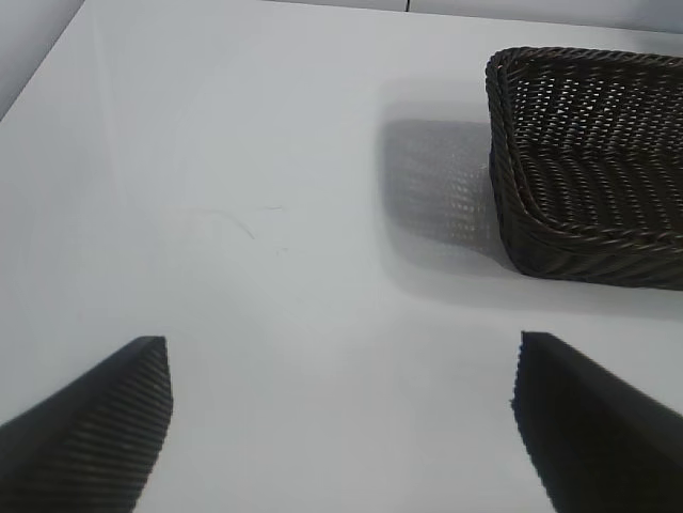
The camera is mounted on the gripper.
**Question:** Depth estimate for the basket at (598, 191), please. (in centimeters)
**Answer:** 47.8cm

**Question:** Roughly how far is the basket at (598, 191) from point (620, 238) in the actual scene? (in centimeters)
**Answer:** 14.2cm

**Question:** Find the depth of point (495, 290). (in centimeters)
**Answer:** 42.4cm

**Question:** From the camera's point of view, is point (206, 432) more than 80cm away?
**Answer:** no

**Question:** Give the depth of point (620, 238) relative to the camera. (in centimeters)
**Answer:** 34.9cm

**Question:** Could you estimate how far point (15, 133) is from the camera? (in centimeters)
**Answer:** 48.9cm

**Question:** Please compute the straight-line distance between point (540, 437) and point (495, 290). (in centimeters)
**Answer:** 32.0cm

